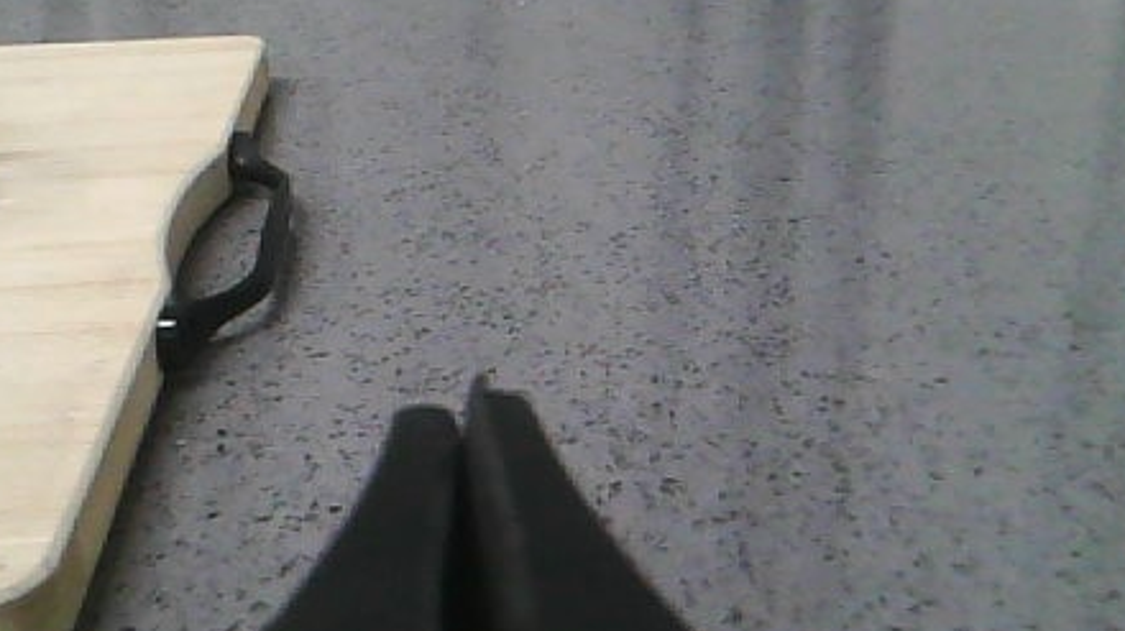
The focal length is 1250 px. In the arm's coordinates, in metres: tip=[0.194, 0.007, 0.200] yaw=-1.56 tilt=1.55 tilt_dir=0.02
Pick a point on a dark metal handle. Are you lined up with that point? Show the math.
Dark metal handle: at (187, 325)
Spot straight below the gripper: below the image
Error right in the image ≈ -0.070 m
Error up in the image ≈ 0.154 m
Image right, in the arm's axes = (cos(yaw), sin(yaw)) = (cos(-1.56), sin(-1.56)) = (0.011, -1.000)
Image up, in the arm's axes = (-sin(yaw), cos(yaw)) = (1.000, 0.011)
Move = error right × image right + error up × image up = -0.070 × (0.011, -1.000) + 0.154 × (1.000, 0.011) = (0.153, 0.072) m
Target = tip + move = (0.194, 0.007) + (0.153, 0.072) = (0.347, 0.079) m
Length of the move = √(0.153² + 0.072²) = 0.169 m
Lined up (within 0.02 m)? 0.169 ≥ 0.02, so no
